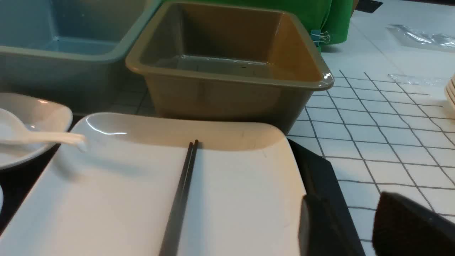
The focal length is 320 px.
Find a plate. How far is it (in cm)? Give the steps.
Location: (124, 199)
Edges: (35, 184), (303, 184)
Size in pixels = 303 - 35 = 268 px
Actual size ≈ 24.8 cm
Distance from the camera = focal length × actual size / size in pixels = 320 × 24.8 / 268 = 29.6 cm
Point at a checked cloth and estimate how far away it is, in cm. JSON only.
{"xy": [391, 142], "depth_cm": 43.1}
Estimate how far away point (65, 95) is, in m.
0.387
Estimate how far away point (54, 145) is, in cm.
34.1
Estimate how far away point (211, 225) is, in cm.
28.4
